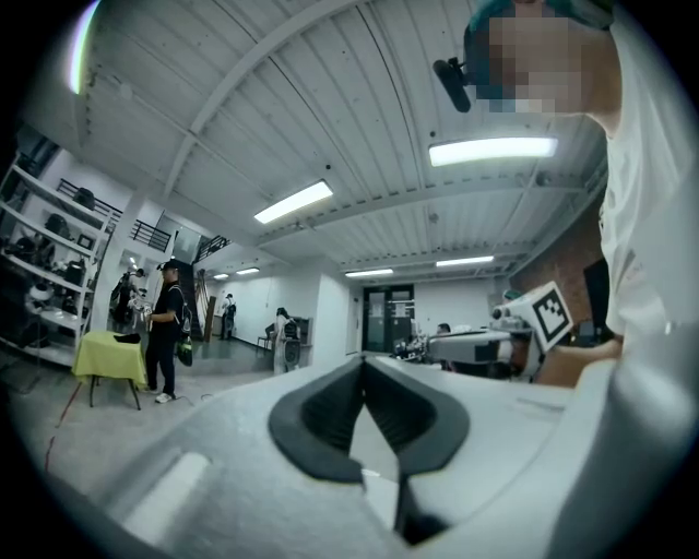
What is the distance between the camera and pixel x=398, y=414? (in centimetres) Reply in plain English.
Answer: The estimated depth of pixel x=398, y=414 from the camera is 6.8 centimeters.
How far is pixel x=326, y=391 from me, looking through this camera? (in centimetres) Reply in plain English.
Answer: The distance from the camera to pixel x=326, y=391 is 6.8 centimeters.
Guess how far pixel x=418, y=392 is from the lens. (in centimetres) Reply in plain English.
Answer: Measured from the camera, pixel x=418, y=392 is 6.1 centimeters away.
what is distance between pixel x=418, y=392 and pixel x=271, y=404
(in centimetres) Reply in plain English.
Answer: distance from pixel x=418, y=392 to pixel x=271, y=404 is roughly 6.3 centimeters
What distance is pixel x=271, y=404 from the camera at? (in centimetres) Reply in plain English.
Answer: The z-distance from the camera to pixel x=271, y=404 is 5.3 centimeters.
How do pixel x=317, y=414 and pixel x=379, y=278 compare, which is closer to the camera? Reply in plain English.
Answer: Looking at pixel x=317, y=414 and pixel x=379, y=278, what sits nearer the lens is pixel x=317, y=414.
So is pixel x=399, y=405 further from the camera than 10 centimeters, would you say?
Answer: no
